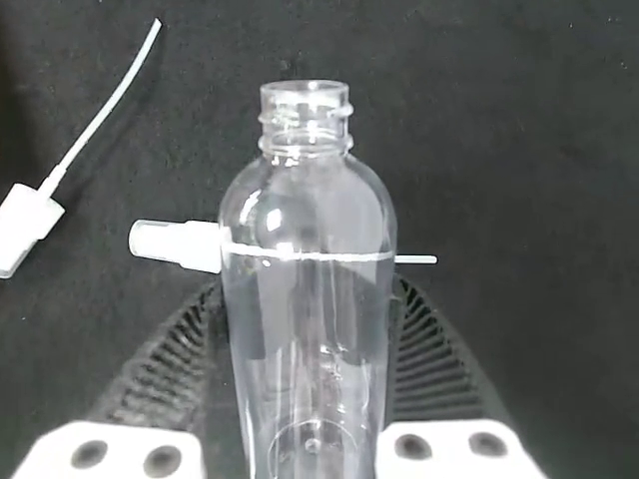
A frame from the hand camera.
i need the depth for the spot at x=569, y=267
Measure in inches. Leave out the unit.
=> 8.3
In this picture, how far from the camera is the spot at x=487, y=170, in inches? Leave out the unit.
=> 8.6
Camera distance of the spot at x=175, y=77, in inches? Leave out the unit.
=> 9.1
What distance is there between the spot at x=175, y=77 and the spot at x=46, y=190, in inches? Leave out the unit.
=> 3.2
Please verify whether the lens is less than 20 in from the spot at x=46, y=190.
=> Yes
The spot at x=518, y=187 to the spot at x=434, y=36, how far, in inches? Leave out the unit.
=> 3.4
